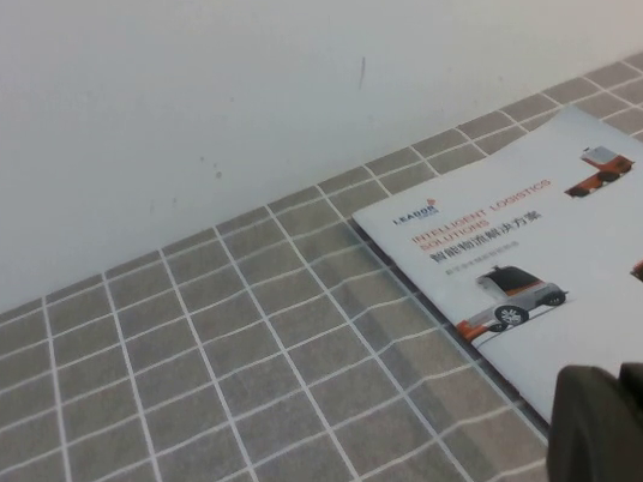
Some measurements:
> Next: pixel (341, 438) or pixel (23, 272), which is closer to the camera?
Pixel (341, 438)
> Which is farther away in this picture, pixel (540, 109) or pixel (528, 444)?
Pixel (540, 109)
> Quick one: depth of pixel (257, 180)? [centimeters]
~65.2 centimeters
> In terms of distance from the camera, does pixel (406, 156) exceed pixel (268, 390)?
Yep
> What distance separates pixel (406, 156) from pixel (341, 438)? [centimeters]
~35.5 centimeters
